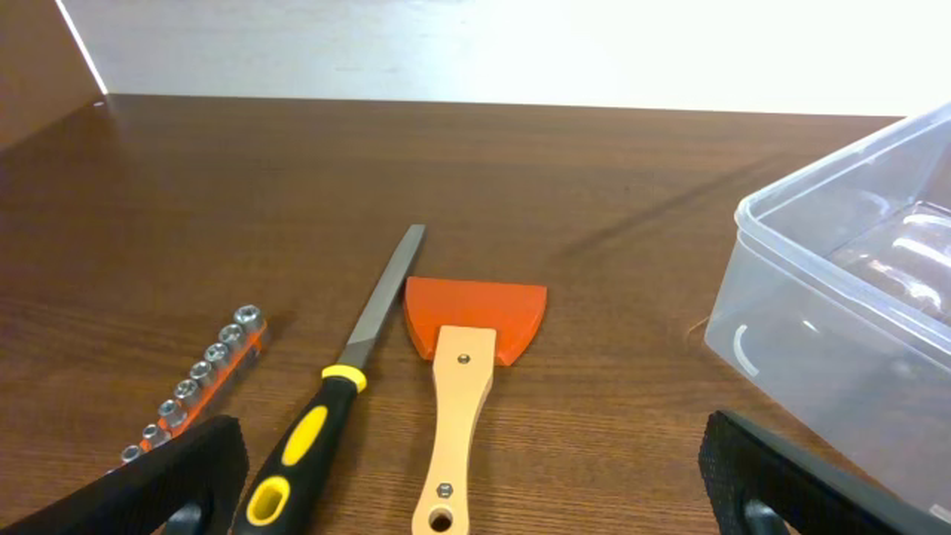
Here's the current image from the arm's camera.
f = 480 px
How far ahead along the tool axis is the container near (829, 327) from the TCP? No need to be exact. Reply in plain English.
Ignoring sideways offset, the container near (829, 327) is ahead of the fingertips along the approach axis by 12 centimetres.
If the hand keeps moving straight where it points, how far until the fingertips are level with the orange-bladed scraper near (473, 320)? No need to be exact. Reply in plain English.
Only counting the approach direction, the orange-bladed scraper near (473, 320) is forward of the fingertip plane by 19 centimetres.
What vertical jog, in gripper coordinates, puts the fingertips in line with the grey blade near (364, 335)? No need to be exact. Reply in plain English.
The up/down offset of the grey blade near (364, 335) from the tool axis, in the end effector's frame, is 10 centimetres down.
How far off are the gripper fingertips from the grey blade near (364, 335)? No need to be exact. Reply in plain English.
The distance from the fingertips to the grey blade near (364, 335) is 22 centimetres.
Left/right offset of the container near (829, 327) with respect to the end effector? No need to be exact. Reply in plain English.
The lateral move that lines the hand up with the container near (829, 327) is 17 centimetres to the right.
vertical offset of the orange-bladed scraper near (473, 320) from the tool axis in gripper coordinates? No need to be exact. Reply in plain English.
The up/down move of the end effector in its own frame that lines it up with the orange-bladed scraper near (473, 320) is 9 centimetres down.
